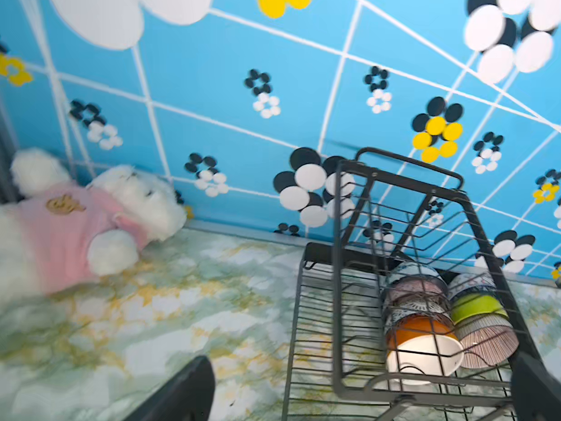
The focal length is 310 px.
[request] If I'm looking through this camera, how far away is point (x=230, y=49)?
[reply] roughly 42.9 centimeters
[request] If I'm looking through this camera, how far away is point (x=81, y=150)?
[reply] roughly 56.9 centimeters
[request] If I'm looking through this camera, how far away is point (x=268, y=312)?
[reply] roughly 52.1 centimeters
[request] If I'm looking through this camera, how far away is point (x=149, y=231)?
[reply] roughly 52.4 centimeters
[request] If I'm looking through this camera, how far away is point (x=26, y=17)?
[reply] roughly 44.2 centimeters
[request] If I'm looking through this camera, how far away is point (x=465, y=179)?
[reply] roughly 51.9 centimeters
